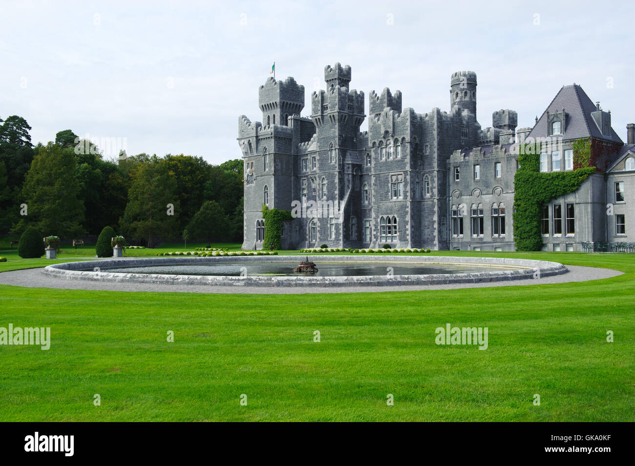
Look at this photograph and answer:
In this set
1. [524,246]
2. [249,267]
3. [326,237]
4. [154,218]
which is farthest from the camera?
[154,218]

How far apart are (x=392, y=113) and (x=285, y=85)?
52.3ft

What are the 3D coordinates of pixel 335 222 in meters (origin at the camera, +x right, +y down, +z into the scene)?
(1.93, -1.11, 59.97)

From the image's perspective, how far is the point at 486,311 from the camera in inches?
493

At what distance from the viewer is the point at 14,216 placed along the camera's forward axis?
64.6 meters

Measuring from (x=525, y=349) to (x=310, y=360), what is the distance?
11.9 feet

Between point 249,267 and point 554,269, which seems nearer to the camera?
point 554,269

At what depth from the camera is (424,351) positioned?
9.06 meters

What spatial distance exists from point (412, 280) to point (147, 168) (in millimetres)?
62227

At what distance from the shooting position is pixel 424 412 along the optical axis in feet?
21.1

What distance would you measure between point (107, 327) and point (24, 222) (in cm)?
6043

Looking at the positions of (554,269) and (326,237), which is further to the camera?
(326,237)

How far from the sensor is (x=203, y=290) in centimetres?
1736

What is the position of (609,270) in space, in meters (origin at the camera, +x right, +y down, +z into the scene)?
(12.96, 1.65, 24.56)

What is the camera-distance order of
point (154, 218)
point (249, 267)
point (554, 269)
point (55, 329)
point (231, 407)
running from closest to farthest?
point (231, 407)
point (55, 329)
point (554, 269)
point (249, 267)
point (154, 218)

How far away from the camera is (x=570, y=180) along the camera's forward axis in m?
45.5

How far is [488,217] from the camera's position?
52.0 metres

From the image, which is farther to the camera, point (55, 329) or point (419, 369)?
point (55, 329)

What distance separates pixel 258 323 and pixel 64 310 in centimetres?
514

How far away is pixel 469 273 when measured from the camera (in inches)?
762

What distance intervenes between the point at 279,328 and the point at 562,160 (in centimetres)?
4230

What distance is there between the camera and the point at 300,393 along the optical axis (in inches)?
278

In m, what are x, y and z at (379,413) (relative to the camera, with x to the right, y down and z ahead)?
(0.71, 2.09, 6.40)
